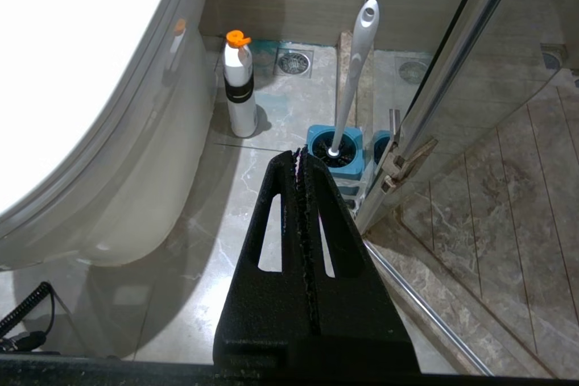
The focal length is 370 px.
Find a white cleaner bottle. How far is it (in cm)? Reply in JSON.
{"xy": [236, 55], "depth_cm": 63.7}
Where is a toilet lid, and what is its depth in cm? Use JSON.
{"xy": [13, 46], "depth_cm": 41.7}
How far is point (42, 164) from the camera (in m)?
0.337
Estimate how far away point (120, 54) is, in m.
0.395
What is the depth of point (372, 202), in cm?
56.2
